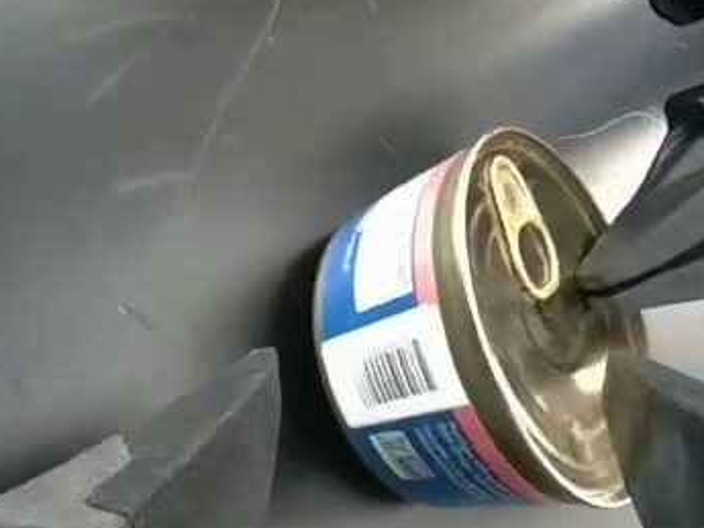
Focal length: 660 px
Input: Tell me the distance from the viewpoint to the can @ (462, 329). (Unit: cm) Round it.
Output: 12
